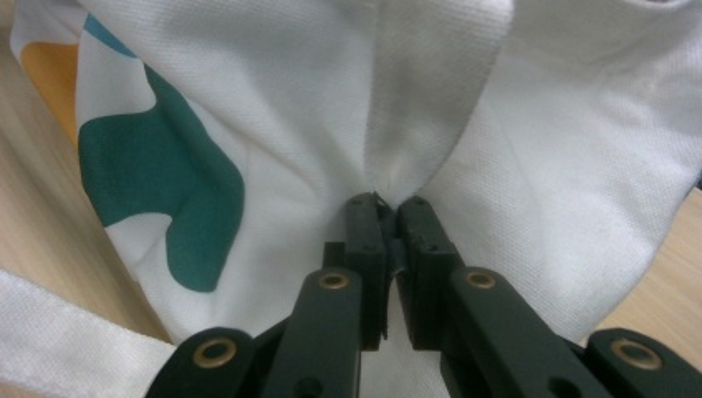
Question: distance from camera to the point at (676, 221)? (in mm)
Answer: Estimated at 282 mm.

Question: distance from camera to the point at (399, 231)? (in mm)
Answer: Estimated at 96 mm.

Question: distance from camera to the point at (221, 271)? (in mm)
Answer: Estimated at 157 mm.

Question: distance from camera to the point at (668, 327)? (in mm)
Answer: Estimated at 220 mm.

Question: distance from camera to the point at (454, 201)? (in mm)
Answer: Estimated at 105 mm.

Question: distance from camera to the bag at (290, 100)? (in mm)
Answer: Estimated at 112 mm.

